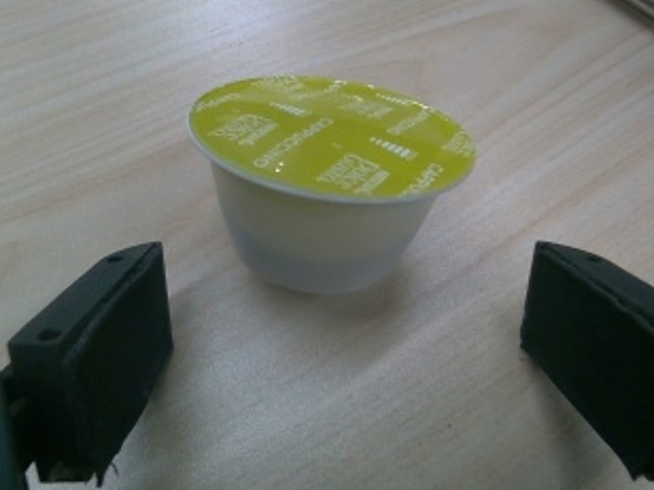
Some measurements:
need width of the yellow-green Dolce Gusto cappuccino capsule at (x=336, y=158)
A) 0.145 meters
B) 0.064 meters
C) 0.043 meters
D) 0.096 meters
C
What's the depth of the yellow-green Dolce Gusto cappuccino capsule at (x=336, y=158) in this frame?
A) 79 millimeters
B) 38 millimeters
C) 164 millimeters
A
